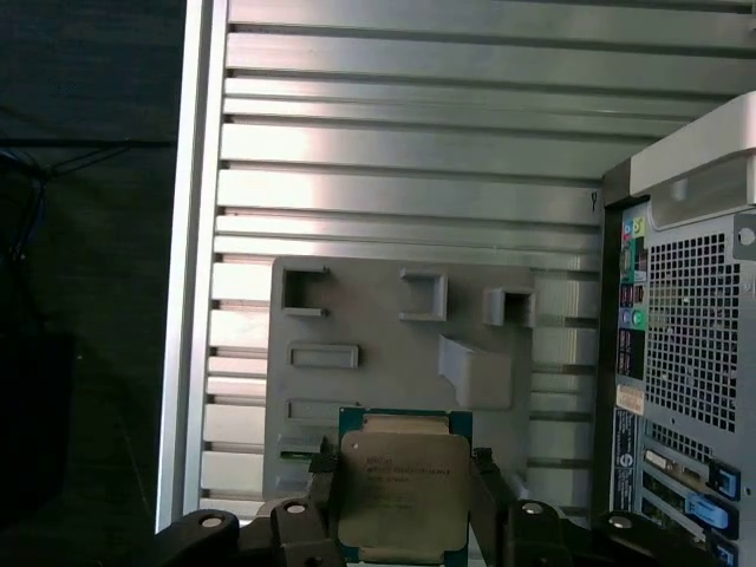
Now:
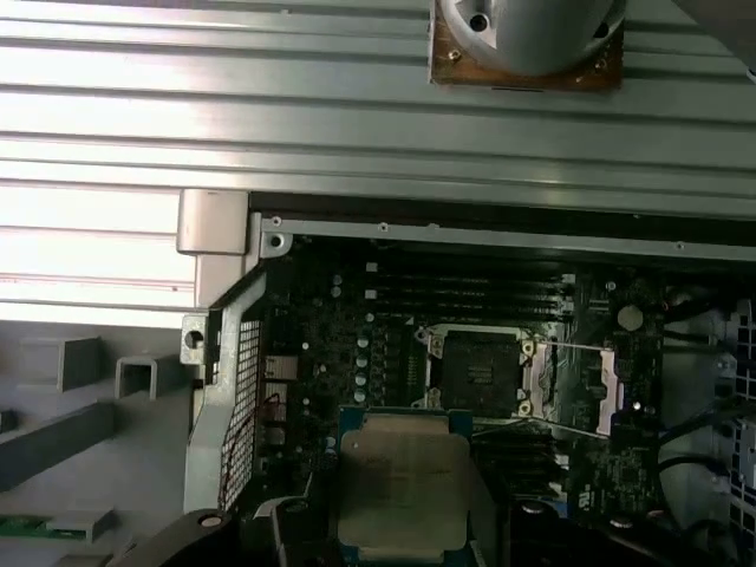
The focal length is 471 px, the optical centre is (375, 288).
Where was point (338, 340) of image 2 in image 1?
hidden
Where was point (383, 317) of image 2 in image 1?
hidden
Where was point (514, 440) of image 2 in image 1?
out of view
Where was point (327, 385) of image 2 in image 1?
hidden
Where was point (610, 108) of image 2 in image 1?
out of view
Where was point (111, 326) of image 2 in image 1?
[453, 263]
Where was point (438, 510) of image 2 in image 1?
moved
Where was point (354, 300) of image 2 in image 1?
hidden
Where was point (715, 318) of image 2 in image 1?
out of view
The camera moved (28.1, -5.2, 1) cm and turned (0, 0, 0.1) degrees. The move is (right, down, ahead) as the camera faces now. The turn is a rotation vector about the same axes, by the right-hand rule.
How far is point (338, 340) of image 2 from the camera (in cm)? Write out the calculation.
Same point in image 1: hidden, so can't triangulate
Estimated depth ≈ 36.3 cm
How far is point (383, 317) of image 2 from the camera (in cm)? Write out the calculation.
Same point in image 1: hidden, so can't triangulate
Estimated depth ≈ 36.2 cm
